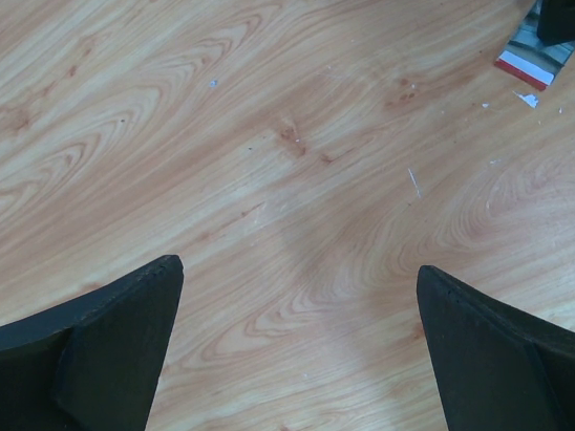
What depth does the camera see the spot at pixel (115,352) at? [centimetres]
10.0 cm from the camera.
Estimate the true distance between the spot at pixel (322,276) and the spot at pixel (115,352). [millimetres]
Approximately 216 mm.
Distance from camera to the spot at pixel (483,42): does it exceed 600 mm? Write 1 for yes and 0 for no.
0
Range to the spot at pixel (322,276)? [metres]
Somewhere near 0.305 m.
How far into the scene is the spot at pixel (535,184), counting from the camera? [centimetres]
That's 27.0 cm.
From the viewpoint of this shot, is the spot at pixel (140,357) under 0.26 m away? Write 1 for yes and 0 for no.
1
